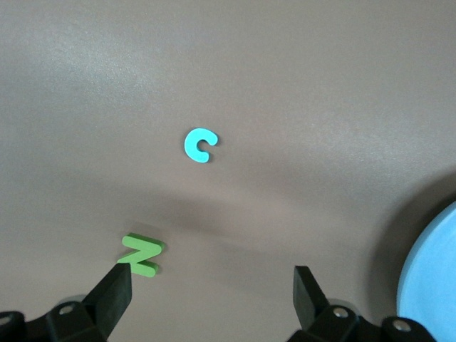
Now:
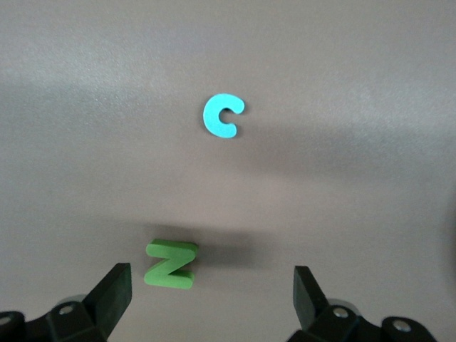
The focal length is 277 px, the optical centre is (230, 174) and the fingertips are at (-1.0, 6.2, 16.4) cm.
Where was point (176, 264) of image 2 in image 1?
[145, 255]
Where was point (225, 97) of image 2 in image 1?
[203, 131]
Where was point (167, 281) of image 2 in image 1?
[135, 269]
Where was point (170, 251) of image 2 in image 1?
[142, 244]
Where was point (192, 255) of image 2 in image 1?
[159, 250]
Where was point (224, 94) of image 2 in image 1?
[203, 129]
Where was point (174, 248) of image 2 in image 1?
[145, 242]
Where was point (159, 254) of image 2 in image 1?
[133, 245]
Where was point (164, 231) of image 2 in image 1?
[140, 227]
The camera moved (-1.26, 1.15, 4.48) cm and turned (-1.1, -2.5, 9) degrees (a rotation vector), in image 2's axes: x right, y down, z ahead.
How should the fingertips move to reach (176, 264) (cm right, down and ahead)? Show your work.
Same point in image 1: (145, 255)
Lens distortion: small
Corrected for the turn = (145, 255) rotated by (1.1, 2.5, -9) degrees = (171, 260)
Disparity in x = 171 - 176 = -5 px, too small to triangulate
Estimated depth ~ 17.8 cm
Right of the camera = (x - centre x) * depth / focal length = (176 - 230) * 17.8 / 277 = -3.5 cm
Down from the camera = (y - centre y) * depth / focal length = (264 - 174) * 17.8 / 277 = 5.8 cm
Offset = (right, down, depth) - fingertips = (-3.5, 5.8, 17.8) - (-1.0, 6.2, 16.4) = (-2.5, -0.4, 1.4) cm
Between the fingers? maybe
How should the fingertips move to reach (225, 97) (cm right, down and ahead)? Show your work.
Same point in image 1: (203, 131)
Lens distortion: small
Corrected for the turn = (203, 131) rotated by (1.1, 2.5, -9) degrees = (208, 130)
Disparity in y = 130 - 97 = 33 px
Pixels from centre = 130 - 174 = -44 px
Depth = (focal length * move down - pixels from centre * move ahead) / disparity = (277 * 1.15 - (-44) * 4.48) / 33 = (318.55 - (-197.12)) / 33 = 515.67 / 33 = 15.6 cm
Right of the camera = (x - centre x) * depth / focal length = (225 - 230) * 15.6 / 277 = -0.3 cm
Down from the camera = (y - centre y) * depth / focal length = (97 - 174) * 15.6 / 277 = -4.3 cm
Offset = (right, down, depth) - fingertips = (-0.3, -4.3, 15.6) - (-1.0, 6.2, 16.4) = (0.7, -10.5, -0.8) cm
Between the fingers? no
